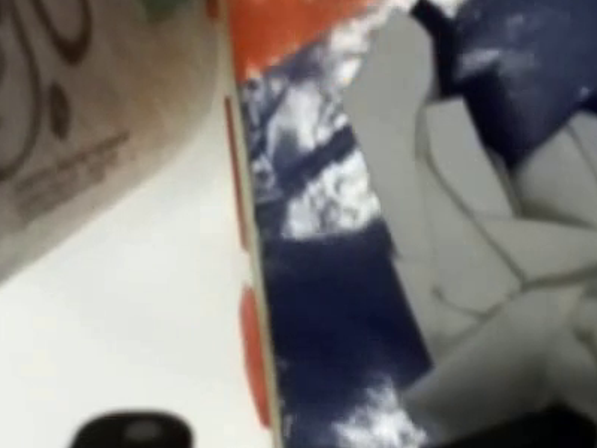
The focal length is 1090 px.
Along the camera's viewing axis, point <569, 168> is 0.143 metres out.
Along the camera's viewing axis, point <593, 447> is 0.134 metres out.
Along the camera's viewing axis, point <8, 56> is 0.127 metres out.
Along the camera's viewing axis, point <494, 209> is 0.145 metres out.
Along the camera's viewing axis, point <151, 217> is 0.217 metres out.
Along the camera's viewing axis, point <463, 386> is 0.145 metres out.
